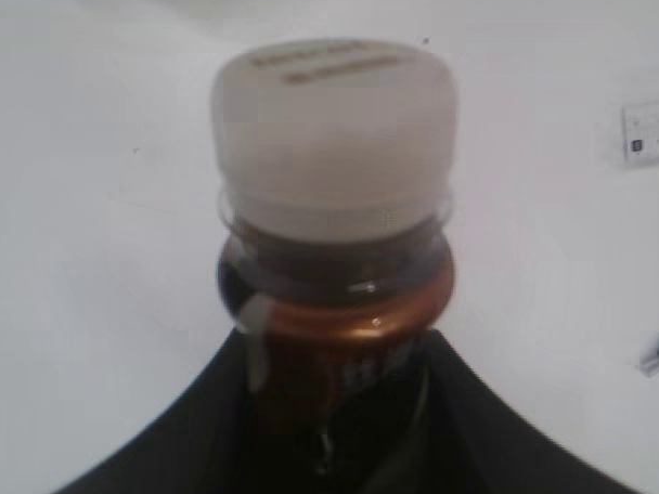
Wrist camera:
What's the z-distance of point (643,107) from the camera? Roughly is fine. The depth of point (643,107) is 0.26 metres.
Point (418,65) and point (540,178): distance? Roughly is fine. In the real scene, point (418,65) and point (540,178) are separated by 0.08 metres, point to point.
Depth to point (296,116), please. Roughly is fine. The distance from the camera to point (296,116) is 0.26 metres.
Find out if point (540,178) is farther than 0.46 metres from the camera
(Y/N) N
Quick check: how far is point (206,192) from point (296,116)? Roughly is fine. Measured point to point, point (206,192) and point (296,116) are 0.06 metres apart.
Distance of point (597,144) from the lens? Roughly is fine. Measured from the camera, point (597,144) is 0.26 metres away.
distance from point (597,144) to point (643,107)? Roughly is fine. Measured point to point, point (597,144) and point (643,107) are 0.03 metres apart.
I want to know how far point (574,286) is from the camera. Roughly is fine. In camera coordinates, point (574,286) has a depth of 0.27 metres.
